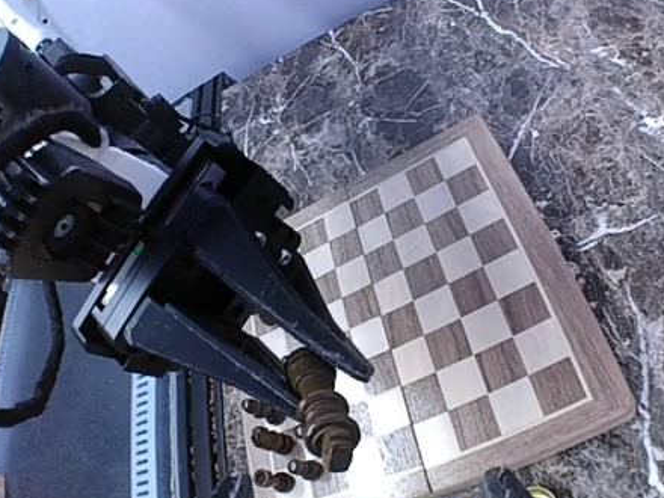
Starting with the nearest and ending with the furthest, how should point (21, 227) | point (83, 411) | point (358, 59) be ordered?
1. point (21, 227)
2. point (83, 411)
3. point (358, 59)

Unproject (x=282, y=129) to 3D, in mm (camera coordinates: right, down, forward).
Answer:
(-62, -149, 632)

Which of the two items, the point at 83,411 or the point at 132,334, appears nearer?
the point at 132,334

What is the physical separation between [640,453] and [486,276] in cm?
16.9

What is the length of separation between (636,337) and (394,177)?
0.249m

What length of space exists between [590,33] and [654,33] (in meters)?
0.070

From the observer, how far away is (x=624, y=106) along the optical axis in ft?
1.340

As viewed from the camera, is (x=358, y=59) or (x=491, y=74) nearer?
(x=491, y=74)

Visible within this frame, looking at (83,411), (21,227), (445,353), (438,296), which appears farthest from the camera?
(83,411)

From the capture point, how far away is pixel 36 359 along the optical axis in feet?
2.166

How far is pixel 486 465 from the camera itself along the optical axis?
303mm

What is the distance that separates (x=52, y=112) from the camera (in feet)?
0.391

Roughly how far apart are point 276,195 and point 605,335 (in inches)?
10.12

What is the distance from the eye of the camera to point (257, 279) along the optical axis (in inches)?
6.87

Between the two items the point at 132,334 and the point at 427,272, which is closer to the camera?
the point at 132,334

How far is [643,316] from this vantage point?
321 millimetres

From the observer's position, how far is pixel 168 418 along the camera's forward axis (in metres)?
0.485

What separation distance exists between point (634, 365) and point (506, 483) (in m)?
0.289

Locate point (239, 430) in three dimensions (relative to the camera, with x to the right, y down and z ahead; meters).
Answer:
(-0.085, 0.163, 0.443)

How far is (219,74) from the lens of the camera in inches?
31.42

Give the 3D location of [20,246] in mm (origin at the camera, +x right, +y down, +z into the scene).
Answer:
(-78, 0, 114)

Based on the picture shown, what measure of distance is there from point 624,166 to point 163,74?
27.22 inches

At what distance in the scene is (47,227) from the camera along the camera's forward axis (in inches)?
4.76
